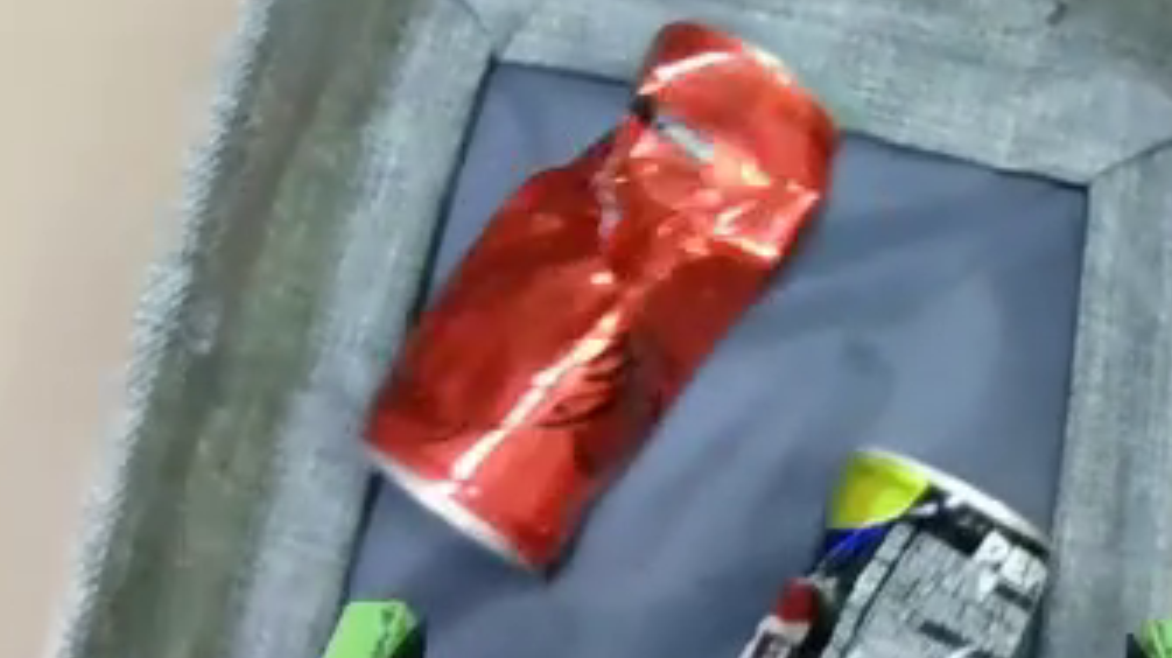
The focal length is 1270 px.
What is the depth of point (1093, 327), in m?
0.312
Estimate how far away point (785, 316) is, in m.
0.315
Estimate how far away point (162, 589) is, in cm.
23.4
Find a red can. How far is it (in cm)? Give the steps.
Position in the image: (627, 257)
Edges: (434, 509), (774, 60)
Apparent span = sqrt((774 - 434)^2 + (509 - 60)^2) = 563 px
True span: about 12.3 cm
Distance from the camera = focal length * true span / apparent span = 1270 * 12.3 / 563 = 27.7 cm
